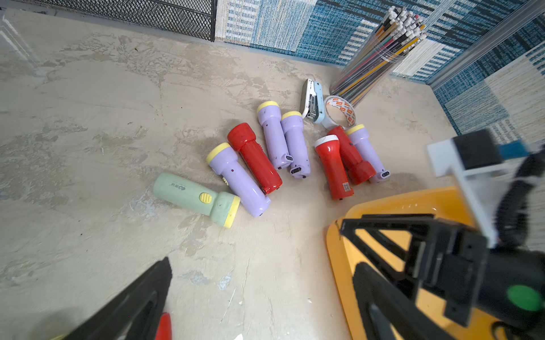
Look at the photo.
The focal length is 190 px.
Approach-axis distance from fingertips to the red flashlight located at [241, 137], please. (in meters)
0.246m

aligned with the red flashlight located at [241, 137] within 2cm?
no

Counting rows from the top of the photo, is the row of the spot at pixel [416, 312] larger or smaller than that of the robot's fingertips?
larger

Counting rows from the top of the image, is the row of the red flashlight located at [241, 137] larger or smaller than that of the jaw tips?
smaller

